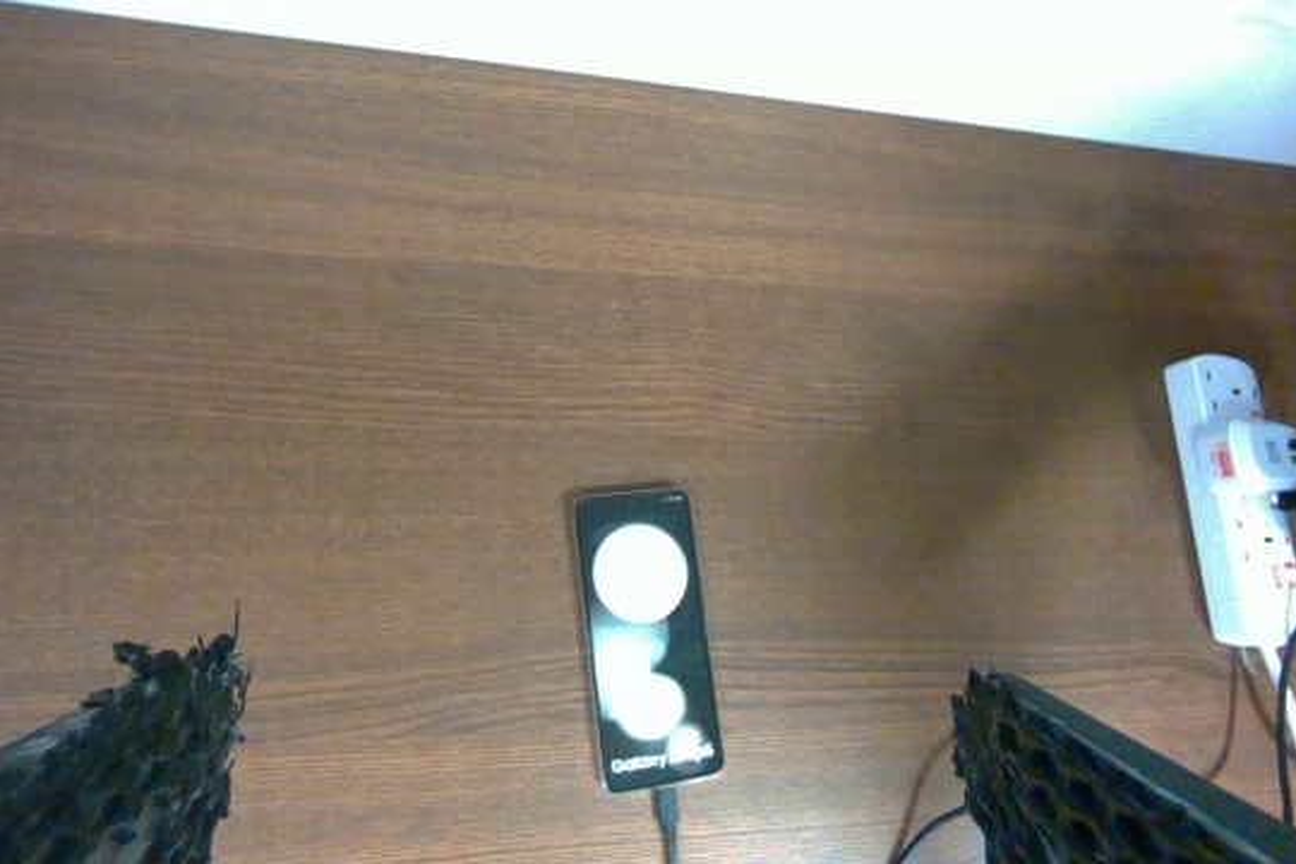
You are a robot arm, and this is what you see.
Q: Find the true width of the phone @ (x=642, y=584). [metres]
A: ~0.070 meters
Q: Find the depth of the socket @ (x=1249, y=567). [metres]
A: ~0.536 meters
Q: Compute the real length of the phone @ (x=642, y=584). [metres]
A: ~0.166 meters
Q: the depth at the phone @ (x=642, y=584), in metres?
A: ~0.456 meters
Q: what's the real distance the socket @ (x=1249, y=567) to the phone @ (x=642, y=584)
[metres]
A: ~0.433 meters
